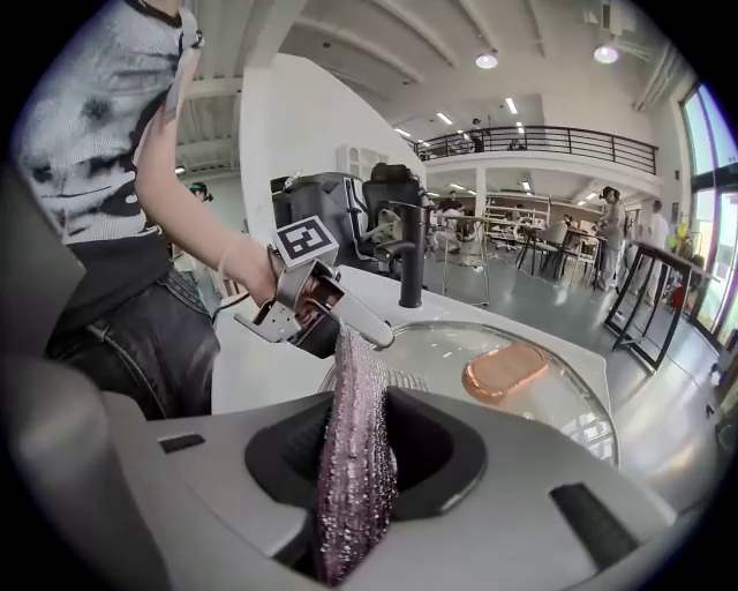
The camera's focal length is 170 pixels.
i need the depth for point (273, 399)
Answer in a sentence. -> I'd estimate 16.0 cm.
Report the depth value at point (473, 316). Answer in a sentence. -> That's 27.1 cm.
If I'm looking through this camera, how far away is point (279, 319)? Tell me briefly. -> 16.9 cm.
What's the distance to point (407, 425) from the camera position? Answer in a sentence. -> It's roughly 6.9 cm from the lens.
